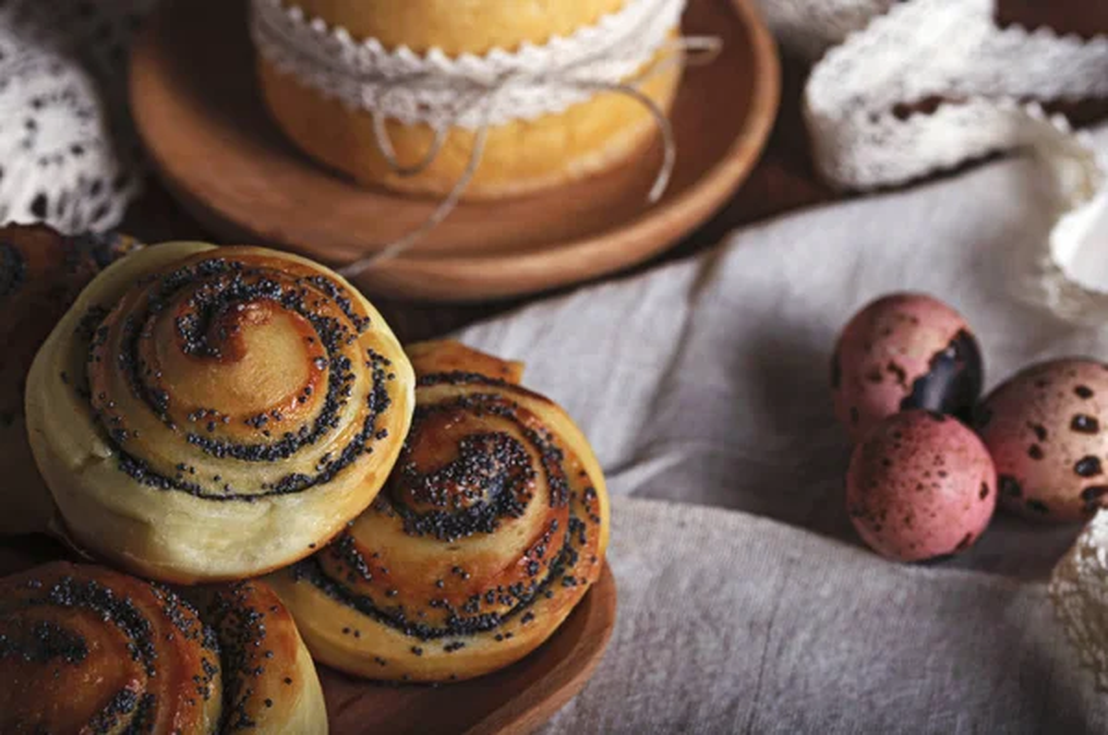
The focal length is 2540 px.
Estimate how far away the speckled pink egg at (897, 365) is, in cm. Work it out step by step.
Edges: (829, 365), (984, 365)
Actual size ≈ 3.0 cm
Apparent size = 984 - 829 = 155 px
Distance from the camera = focal length × actual size / apparent size = 2540 × 3.0 / 155 = 49.2 cm
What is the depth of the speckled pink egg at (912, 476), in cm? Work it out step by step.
Edges: (845, 486), (997, 486)
Actual size ≈ 2.8 cm
Apparent size = 997 - 845 = 152 px
Distance from the camera = focal length × actual size / apparent size = 2540 × 2.8 / 152 = 46.8 cm
